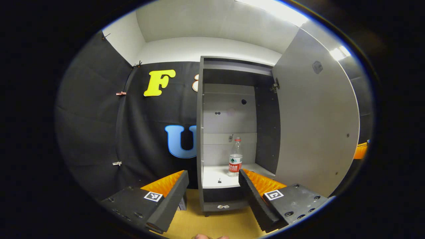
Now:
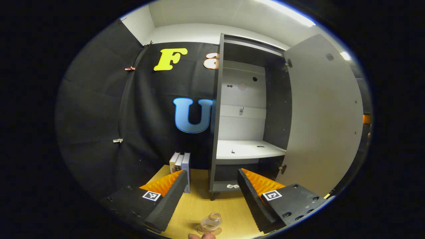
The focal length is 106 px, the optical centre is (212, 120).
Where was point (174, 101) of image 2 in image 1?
[166, 128]
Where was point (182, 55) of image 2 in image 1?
[170, 78]
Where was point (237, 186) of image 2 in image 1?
[227, 205]
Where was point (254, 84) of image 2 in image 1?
[244, 108]
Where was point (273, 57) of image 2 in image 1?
[260, 76]
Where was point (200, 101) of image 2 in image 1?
[190, 128]
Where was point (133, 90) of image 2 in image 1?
[127, 116]
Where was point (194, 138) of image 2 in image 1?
[187, 163]
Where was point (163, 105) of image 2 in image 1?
[156, 132]
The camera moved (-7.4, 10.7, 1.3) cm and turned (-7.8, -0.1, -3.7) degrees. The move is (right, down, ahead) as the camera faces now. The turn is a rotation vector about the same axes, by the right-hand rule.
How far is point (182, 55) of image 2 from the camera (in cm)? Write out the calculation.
Match in image 1: (170, 78)
Lens distortion: too large to triangulate
Estimated depth ≈ 77.5 cm
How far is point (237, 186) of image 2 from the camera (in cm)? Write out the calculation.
Match in image 1: (227, 205)
Lens distortion: too large to triangulate
Estimated depth ≈ 41.9 cm
